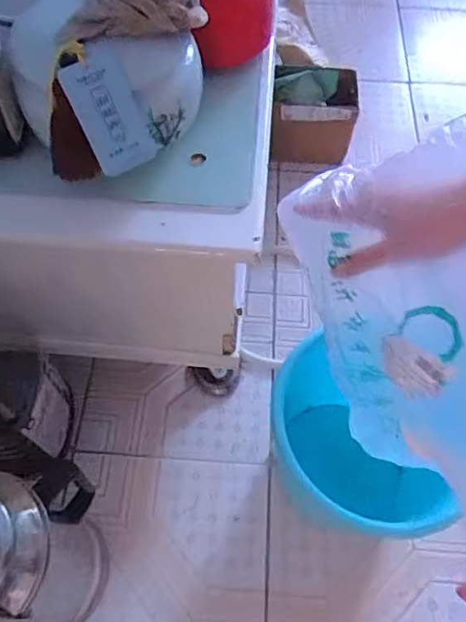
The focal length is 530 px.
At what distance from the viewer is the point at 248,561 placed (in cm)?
74.0

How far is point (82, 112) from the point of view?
1.371 ft

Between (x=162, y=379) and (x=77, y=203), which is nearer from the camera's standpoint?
(x=77, y=203)

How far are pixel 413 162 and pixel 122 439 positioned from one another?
581mm

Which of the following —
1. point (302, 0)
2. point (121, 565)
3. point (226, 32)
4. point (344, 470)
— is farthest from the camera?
point (302, 0)

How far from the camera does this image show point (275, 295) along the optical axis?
93.2 centimetres

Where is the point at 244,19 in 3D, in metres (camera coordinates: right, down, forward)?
(0.012, -0.315, 0.554)

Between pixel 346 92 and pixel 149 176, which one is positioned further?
pixel 346 92

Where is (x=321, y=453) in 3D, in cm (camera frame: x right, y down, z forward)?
(10.1, 16.1, 61.5)

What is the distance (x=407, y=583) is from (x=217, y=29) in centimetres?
73.1

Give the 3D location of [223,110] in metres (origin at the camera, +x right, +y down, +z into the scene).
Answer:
(-0.010, -0.212, 0.546)

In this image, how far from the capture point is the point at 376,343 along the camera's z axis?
0.483 m

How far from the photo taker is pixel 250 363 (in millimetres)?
865

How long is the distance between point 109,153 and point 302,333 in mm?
543

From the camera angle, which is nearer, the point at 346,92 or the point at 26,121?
the point at 26,121

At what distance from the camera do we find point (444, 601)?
723 mm

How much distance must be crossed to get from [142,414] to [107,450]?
72mm

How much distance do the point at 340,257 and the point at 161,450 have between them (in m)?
0.463

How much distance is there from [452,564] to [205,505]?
343 mm

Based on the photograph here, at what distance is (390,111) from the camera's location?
3.768ft

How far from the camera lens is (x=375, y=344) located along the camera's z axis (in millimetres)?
484

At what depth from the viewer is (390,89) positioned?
1179mm

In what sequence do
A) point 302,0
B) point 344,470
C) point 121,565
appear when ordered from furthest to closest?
point 302,0
point 121,565
point 344,470
